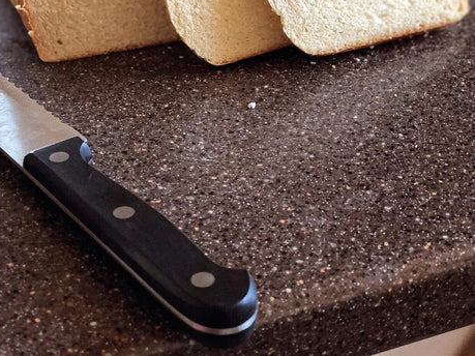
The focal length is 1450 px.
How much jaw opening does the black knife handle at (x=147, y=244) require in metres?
A grasp on the black knife handle at (x=147, y=244) requires a jaw opening of about 0.024 metres.

